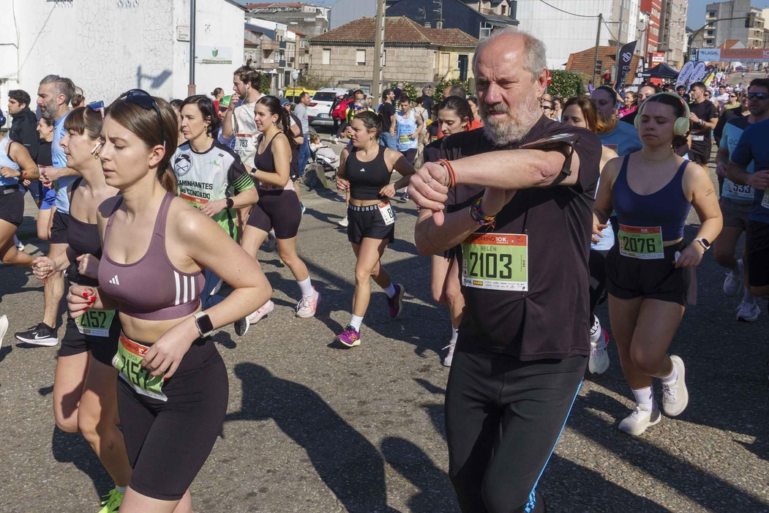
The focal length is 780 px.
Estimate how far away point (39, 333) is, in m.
5.060
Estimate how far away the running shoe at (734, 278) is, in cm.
580.0
